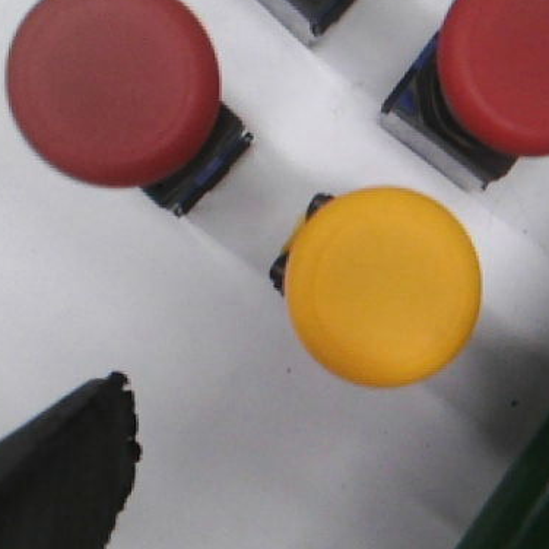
If this photo were rotated a quarter turn counterclockwise, would the large round red button @ column 111, row 67 end up below or above the yellow button @ column 384, row 286?
below
Scanning the photo from top to bottom, do you reach the large round red button @ column 111, row 67 before the yellow button @ column 384, row 286?
yes
Quick one: tapping the yellow button @ column 384, row 286 to move it farther from the large round red button @ column 111, row 67. left or right side, as seen in the image?
left
